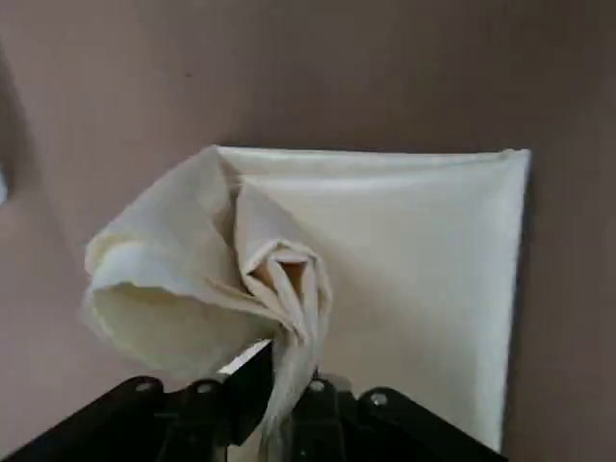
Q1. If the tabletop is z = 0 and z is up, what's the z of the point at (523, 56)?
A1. 0.000 m

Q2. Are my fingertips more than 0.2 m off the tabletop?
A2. no

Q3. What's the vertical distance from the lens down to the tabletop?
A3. 0.220 m

